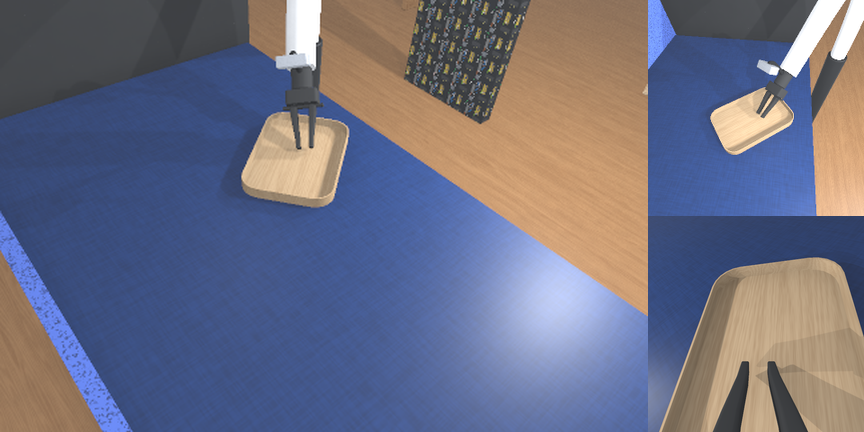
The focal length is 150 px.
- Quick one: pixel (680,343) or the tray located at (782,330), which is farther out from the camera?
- Pixel (680,343).
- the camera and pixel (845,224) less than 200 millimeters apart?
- No.
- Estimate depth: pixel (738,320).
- 219 millimeters.
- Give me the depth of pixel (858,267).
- 226 millimeters.
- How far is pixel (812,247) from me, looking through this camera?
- 276 millimeters.
